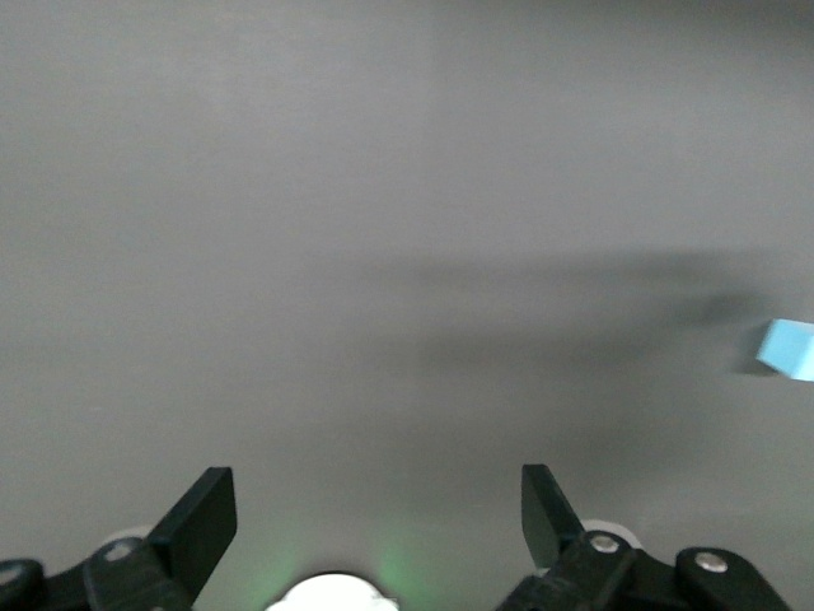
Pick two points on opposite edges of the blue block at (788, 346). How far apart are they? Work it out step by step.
Physical span: about 6.8 cm
Edge pixels: (784, 373), (793, 321)
Apparent span = sqrt((793 - 784)^2 + (373 - 321)^2) = 53 px
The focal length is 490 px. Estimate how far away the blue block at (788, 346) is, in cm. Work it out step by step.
Depth = focal length * physical span / apparent span = 490 * 6.8 / 53 = 62.9 cm
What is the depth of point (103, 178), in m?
0.51
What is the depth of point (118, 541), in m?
0.11
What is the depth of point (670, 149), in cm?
54.9
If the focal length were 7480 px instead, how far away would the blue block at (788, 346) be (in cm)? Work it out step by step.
Depth = focal length * physical span / apparent span = 7480 * 6.8 / 53 = 959.7 cm
